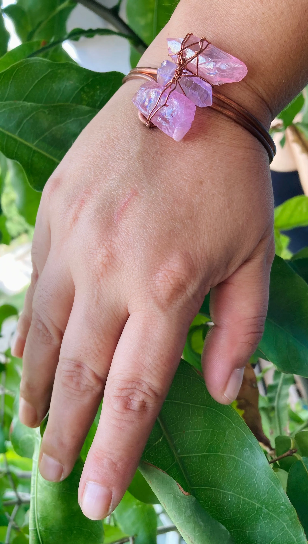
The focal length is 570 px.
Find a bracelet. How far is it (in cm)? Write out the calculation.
Location: (192, 89)
Edges: (130, 70), (271, 138)
Size in pixels = √((271 - 130)² + (138 - 70)²) = 157 px
Physical size ≈ 6.0 cm
Depth = focal length × physical size / size in pixels = 570 × 6.0 / 157 = 21.8 cm
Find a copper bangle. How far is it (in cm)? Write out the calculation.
Location: (220, 107)
Edges: (132, 68), (275, 146)
Size in pixels = √((275 - 132)² + (146 - 68)²) = 163 px
Physical size ≈ 6.3 cm
Depth = focal length × physical size / size in pixels = 570 × 6.3 / 163 = 22.0 cm
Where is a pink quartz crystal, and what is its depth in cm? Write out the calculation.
Location: (209, 61)
Edges: (167, 41), (244, 77)
Size in pixels = √((244 - 167)² + (77 - 41)²) = 85 px
Physical size ≈ 3.2 cm
Depth = focal length × physical size / size in pixels = 570 × 3.2 / 85 = 21.5 cm
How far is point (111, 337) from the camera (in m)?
0.221
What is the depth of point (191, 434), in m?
0.236
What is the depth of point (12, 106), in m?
0.269
